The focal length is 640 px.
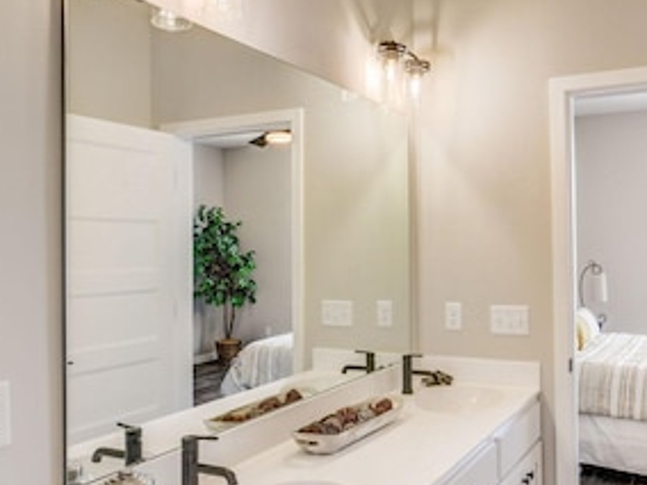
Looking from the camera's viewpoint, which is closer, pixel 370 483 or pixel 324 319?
pixel 370 483

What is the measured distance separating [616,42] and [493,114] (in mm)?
544

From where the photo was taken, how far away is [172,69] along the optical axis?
1595 millimetres

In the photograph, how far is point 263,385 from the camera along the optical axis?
6.30 ft

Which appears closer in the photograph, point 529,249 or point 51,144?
point 51,144

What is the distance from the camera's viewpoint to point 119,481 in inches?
51.6

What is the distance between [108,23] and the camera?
1443 mm

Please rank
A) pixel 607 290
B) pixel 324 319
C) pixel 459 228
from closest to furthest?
1. pixel 324 319
2. pixel 459 228
3. pixel 607 290

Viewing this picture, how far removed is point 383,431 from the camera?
80.2 inches

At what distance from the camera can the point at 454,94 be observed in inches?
106

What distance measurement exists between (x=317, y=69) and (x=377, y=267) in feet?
2.53

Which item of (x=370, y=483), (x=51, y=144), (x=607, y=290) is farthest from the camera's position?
(x=607, y=290)

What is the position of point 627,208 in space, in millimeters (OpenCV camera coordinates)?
(2843, -317, 5680)

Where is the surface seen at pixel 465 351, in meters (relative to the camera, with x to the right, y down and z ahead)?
(0.61, 0.46, 2.65)

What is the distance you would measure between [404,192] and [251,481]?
1.41m

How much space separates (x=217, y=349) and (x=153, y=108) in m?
0.64

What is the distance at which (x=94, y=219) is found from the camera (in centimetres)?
141

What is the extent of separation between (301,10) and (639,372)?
2746 millimetres

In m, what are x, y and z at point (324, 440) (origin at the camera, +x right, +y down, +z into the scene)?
(0.01, 0.55, 1.81)

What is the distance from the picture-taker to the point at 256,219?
1913 mm

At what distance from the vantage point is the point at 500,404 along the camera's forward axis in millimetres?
2287

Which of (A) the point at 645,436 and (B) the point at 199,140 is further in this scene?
(A) the point at 645,436

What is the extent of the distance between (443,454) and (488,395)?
0.73 meters
